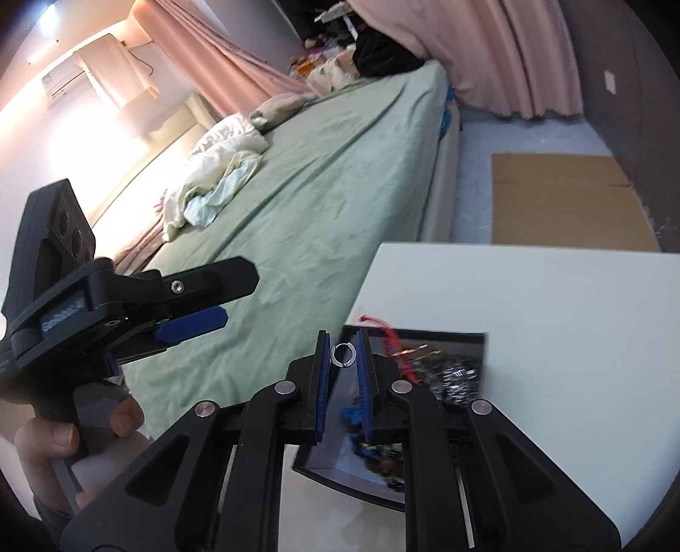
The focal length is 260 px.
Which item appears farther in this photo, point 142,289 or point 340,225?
point 340,225

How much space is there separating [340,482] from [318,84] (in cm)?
192.7

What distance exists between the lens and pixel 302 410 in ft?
0.230

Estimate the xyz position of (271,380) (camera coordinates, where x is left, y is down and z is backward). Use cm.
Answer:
(7.7, 12.1, -26.6)

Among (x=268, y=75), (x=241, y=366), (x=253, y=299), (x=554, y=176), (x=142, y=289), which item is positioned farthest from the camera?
(x=268, y=75)

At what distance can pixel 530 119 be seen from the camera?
1.025 meters

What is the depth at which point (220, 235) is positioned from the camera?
0.630m

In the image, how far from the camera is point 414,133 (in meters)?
0.518

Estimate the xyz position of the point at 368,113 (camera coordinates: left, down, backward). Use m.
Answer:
(-0.087, -0.504, -0.718)

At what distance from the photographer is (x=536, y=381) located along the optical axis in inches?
5.64

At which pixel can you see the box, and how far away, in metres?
(442, 336), 0.155 metres

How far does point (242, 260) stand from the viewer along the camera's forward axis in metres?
0.113

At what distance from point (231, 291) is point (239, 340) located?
0.851 ft

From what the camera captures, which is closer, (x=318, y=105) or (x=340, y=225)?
(x=340, y=225)

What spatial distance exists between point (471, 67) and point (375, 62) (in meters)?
0.523

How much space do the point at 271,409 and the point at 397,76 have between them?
134.4cm

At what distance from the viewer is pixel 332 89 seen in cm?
146.3

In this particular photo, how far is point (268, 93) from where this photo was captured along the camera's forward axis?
61.15 inches

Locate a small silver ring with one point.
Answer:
(343, 355)
